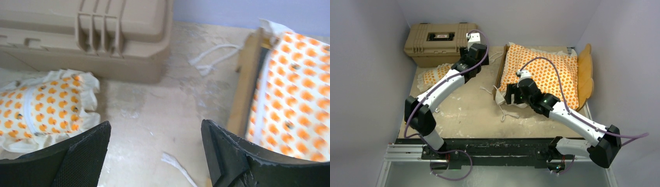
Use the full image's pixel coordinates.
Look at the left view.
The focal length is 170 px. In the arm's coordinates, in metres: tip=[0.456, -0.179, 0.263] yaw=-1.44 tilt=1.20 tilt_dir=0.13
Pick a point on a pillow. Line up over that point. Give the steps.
Pillow: at (46, 107)
Going straight down, the gripper lands at: (162, 143)
Error right in the image ≈ -0.236 m
Error up in the image ≈ 0.063 m
Image right, in the arm's axes = (cos(yaw), sin(yaw)) = (cos(-1.44), sin(-1.44)) = (0.130, -0.991)
Image up, in the arm's axes = (-sin(yaw), cos(yaw)) = (0.991, 0.130)
Move = error right × image right + error up × image up = -0.236 × (0.130, -0.991) + 0.063 × (0.991, 0.130) = (0.032, 0.242) m
Target = tip + move = (0.456, -0.179) + (0.032, 0.242) = (0.488, 0.063) m
Length of the move = √(0.032² + 0.242²) = 0.244 m
Lined up already (within 0.02 m)? 0.244 ≥ 0.02, so no
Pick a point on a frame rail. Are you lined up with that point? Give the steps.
Frame rail: at (243, 78)
Going straight down, the gripper lands at: (162, 143)
Error right in the image ≈ 0.160 m
Error up in the image ≈ 0.118 m
Image right, in the arm's axes = (cos(yaw), sin(yaw)) = (cos(-1.44), sin(-1.44)) = (0.130, -0.991)
Image up, in the arm's axes = (-sin(yaw), cos(yaw)) = (0.991, 0.130)
Move = error right × image right + error up × image up = 0.160 × (0.130, -0.991) + 0.118 × (0.991, 0.130) = (0.138, -0.143) m
Target = tip + move = (0.456, -0.179) + (0.138, -0.143) = (0.594, -0.322) m
Length of the move = √(0.138² + (-0.143)²) = 0.199 m
Lined up (within 0.02 m)? 0.199 ≥ 0.02, so no
